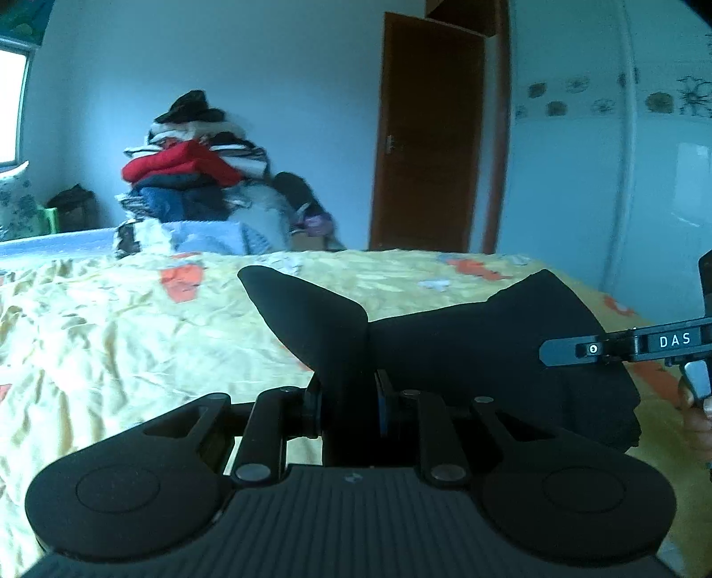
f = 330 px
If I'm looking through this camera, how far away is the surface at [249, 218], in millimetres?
Roughly 1800 mm.
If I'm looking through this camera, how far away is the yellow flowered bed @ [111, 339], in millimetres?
Roughly 317 mm.
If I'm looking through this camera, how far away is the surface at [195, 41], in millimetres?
Roughly 1691 mm.
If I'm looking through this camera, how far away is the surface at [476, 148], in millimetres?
Roughly 2344 mm.
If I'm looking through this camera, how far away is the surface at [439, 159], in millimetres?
Roughly 2351 mm.
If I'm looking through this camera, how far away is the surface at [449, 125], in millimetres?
Roughly 2247 mm.
